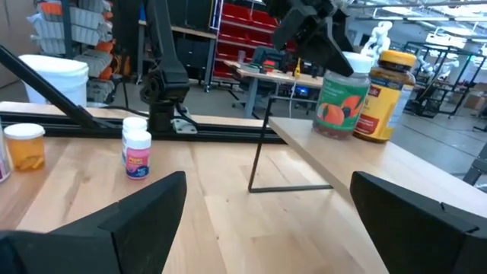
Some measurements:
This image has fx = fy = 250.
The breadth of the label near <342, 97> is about 59 mm.
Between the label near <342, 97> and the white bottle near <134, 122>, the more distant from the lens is the white bottle.
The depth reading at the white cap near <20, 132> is 363 mm.
